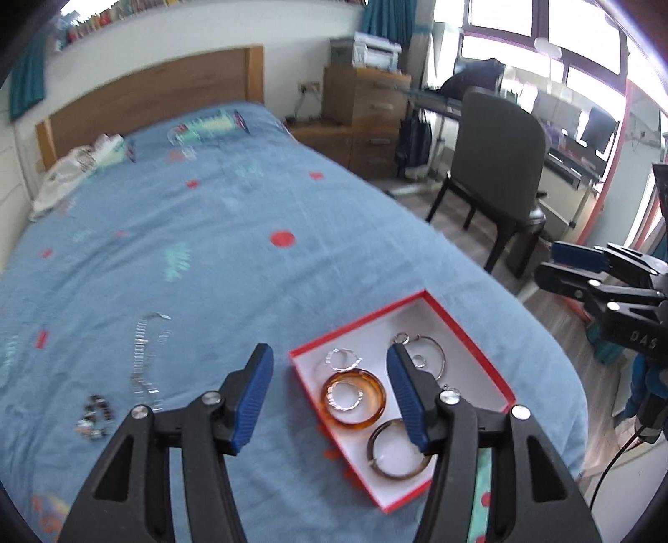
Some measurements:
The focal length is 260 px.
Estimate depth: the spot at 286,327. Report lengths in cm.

Approximately 33.1 centimeters.

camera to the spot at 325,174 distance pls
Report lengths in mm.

It's about 702 millimeters away.

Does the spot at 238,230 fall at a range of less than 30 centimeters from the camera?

No.

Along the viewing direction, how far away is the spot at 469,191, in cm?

Roughly 90.9 centimeters from the viewpoint.

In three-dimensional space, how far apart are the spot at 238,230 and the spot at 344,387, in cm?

They're about 35.6 centimeters apart.

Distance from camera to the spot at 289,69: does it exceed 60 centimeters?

Yes.

